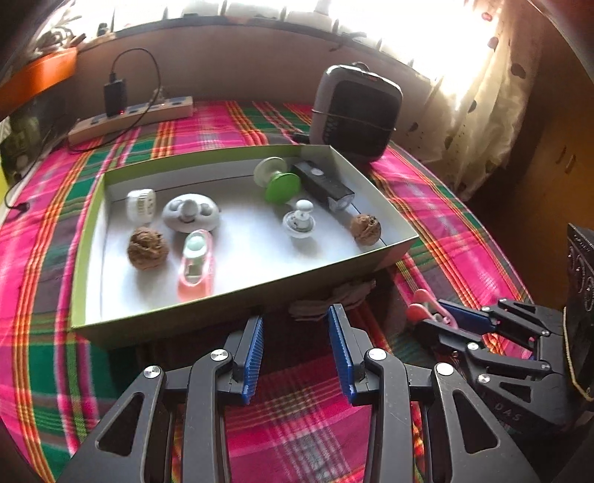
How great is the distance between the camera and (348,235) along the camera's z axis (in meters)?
0.20

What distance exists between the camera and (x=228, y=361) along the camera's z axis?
74 millimetres

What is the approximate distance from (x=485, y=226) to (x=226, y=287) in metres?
0.96

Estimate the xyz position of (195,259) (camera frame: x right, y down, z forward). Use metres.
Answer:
(-0.059, 0.004, 0.123)

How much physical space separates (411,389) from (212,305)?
0.312 feet

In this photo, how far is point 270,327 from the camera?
0.13 meters

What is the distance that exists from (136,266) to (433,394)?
0.17 m

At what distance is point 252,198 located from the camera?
7.92 inches

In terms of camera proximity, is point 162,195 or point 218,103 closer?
point 162,195

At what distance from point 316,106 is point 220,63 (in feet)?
1.06

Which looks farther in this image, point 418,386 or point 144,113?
point 144,113

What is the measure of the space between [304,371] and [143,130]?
1.293 feet

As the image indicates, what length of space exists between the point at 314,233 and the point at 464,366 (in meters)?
0.15

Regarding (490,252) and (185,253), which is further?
(490,252)

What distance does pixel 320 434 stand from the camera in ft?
0.32

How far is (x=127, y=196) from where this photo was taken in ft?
0.55

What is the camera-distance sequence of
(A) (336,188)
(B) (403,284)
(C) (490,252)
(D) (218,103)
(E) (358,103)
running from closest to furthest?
(B) (403,284), (A) (336,188), (E) (358,103), (C) (490,252), (D) (218,103)

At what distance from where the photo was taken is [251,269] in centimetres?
15.4

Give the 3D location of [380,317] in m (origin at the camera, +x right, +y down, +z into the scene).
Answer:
(0.061, 0.047, 0.154)

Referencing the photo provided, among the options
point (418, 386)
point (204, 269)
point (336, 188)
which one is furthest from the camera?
point (336, 188)

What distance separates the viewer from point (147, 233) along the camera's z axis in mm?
120

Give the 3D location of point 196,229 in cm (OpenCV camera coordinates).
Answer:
(-7.0, -1.7, 15.0)

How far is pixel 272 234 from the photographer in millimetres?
179
